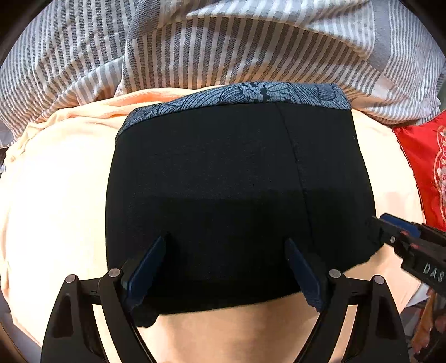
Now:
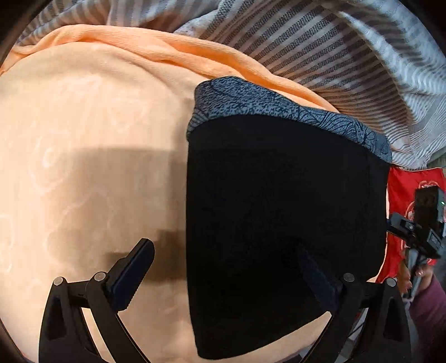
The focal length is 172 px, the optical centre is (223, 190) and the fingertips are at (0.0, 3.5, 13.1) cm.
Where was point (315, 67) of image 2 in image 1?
[216, 64]
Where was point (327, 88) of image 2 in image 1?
[242, 73]
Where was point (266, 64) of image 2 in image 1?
[186, 85]
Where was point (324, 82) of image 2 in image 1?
[235, 70]
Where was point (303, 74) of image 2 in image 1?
[215, 76]
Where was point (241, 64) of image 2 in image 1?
[160, 95]
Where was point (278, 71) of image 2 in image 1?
[198, 85]
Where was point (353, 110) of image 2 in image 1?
[290, 78]
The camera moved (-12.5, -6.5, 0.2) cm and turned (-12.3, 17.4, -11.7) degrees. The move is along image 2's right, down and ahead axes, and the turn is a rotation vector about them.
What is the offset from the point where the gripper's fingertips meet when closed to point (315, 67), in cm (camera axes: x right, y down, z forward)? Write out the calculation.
In image 1: (216, 64)
Lens distortion: too large to triangulate
Depth: about 13.6 cm
Right of the camera: about 10.4 cm
Down from the camera: about -13.8 cm
Offset = (right, down, depth) - fingertips = (10.4, -13.8, 13.6) - (0.0, 3.5, 13.1) = (10.4, -17.3, 0.5) cm
If I closed now, would that point be between the fingertips? no
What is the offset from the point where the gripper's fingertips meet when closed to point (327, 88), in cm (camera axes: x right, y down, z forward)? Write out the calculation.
In image 1: (242, 73)
Lens distortion: too large to triangulate
Depth: about 16.3 cm
Right of the camera: about 13.3 cm
Down from the camera: about -13.1 cm
Offset = (right, down, depth) - fingertips = (13.3, -13.1, 16.3) - (0.0, 3.5, 13.1) = (13.3, -16.6, 3.2) cm
If I closed now, would that point be between the fingertips? no
